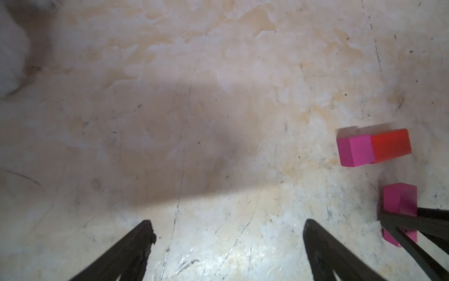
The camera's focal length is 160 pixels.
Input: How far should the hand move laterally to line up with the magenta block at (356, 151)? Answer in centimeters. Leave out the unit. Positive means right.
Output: +13.8
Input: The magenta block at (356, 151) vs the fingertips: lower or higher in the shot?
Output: higher
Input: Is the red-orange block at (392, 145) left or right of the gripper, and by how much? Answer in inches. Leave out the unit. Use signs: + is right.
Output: +7.4
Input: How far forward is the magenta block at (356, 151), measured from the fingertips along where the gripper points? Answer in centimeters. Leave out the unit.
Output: 8.1
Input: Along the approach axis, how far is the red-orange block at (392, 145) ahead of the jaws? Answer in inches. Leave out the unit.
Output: 3.7
